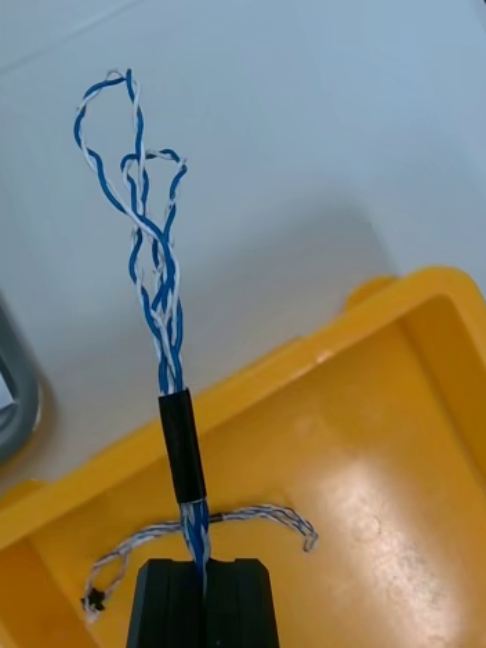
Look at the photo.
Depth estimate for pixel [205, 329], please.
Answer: 330 millimeters.
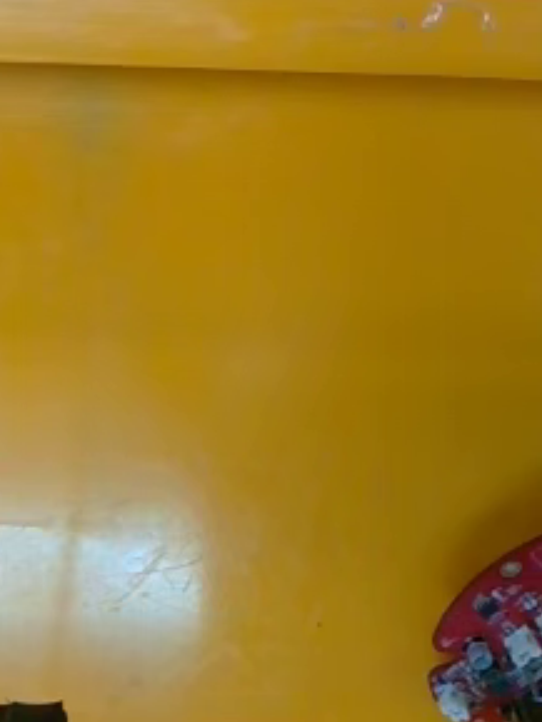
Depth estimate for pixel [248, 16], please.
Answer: 161 millimeters.
